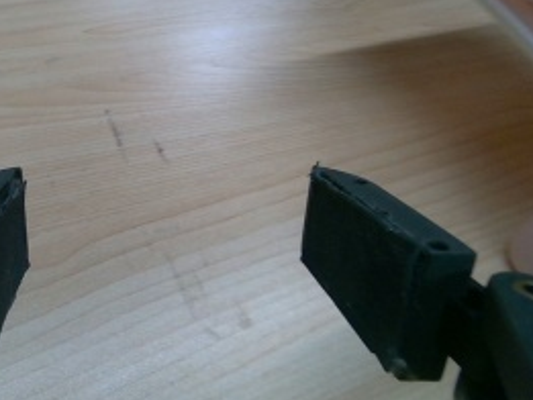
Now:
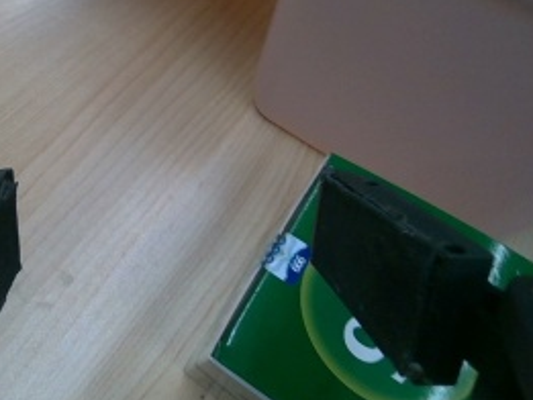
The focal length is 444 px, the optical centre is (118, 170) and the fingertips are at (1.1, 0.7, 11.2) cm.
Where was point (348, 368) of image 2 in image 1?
out of view
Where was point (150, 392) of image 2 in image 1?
out of view
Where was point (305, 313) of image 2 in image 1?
out of view
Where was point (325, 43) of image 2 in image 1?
out of view
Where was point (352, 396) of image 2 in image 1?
out of view
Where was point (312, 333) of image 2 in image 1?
out of view
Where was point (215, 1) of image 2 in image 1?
[485, 136]
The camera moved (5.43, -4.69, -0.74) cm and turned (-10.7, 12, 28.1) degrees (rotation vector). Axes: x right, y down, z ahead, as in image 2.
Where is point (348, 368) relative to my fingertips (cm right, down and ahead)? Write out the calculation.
Same point in image 1: out of view, so can't triangulate
Depth by eye ≈ 12.4 cm
Right of the camera = (x - centre x) × depth / focal length = (348 - 118) × 12.4 / 444 = 6.4 cm
Down from the camera = (y - centre y) × depth / focal length = (368 - 170) × 12.4 / 444 = 5.5 cm
From the fingertips = (right, down, depth) - fingertips = (6.4, 5.5, 12.4) - (1.1, 0.7, 11.2) = (5.3, 4.8, 1.2) cm
If I closed now, would that point be between the fingertips? no
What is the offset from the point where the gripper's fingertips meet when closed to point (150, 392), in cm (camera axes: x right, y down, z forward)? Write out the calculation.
Same point in image 1: out of view, so can't triangulate
Depth by eye ≈ 18.8 cm
Right of the camera = (x - centre x) × depth / focal length = (150 - 118) × 18.8 / 444 = 1.4 cm
Down from the camera = (y - centre y) × depth / focal length = (392 - 170) × 18.8 / 444 = 9.4 cm
From the fingertips = (right, down, depth) - fingertips = (1.4, 9.4, 18.8) - (1.1, 0.7, 11.2) = (0.3, 8.7, 7.6) cm
If I closed now, would that point be between the fingertips? no
